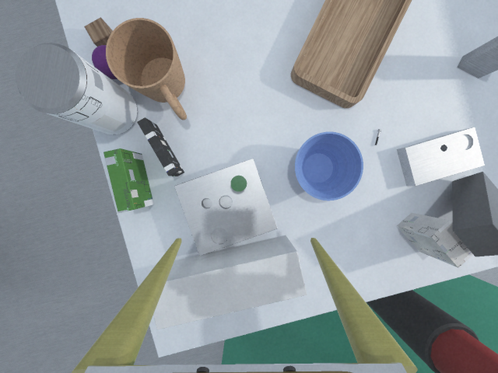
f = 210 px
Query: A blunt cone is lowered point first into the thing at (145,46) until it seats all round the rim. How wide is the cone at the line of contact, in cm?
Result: 8.0 centimeters.
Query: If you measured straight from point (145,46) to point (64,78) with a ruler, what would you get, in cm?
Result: 12.5 centimeters.
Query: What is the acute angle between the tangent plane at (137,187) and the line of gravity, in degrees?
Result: 0 degrees.
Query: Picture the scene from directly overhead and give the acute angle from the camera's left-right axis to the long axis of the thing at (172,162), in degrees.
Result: 60 degrees.
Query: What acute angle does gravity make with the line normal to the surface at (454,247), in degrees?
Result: 0 degrees.
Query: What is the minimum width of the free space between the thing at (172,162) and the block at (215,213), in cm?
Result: 1.4 centimeters.
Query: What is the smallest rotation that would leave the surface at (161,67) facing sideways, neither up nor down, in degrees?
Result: 90 degrees.
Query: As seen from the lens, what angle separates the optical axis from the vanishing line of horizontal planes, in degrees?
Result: 88 degrees.
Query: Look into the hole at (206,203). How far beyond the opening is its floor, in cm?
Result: 1.3 centimeters.
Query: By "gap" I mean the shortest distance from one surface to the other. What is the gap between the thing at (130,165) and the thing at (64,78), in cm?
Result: 3.6 centimeters.
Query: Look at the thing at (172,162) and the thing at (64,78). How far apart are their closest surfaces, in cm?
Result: 2.4 centimeters.
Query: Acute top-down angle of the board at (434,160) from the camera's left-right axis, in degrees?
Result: 17 degrees.
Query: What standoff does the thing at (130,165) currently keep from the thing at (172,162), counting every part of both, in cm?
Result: 3.1 centimeters.
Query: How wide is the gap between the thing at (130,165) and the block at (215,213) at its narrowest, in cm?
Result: 4.6 centimeters.
